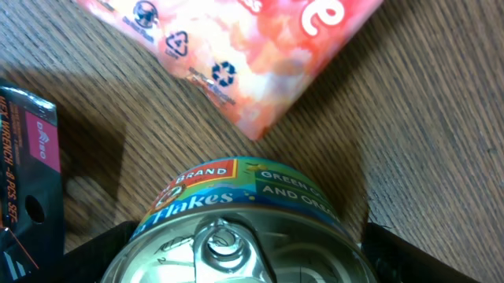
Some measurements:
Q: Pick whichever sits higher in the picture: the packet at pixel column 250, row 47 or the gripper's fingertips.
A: The packet at pixel column 250, row 47
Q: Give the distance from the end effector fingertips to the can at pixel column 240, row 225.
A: Approx. 35 mm
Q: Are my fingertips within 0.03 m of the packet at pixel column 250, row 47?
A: No
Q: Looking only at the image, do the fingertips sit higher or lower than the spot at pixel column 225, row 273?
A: Higher
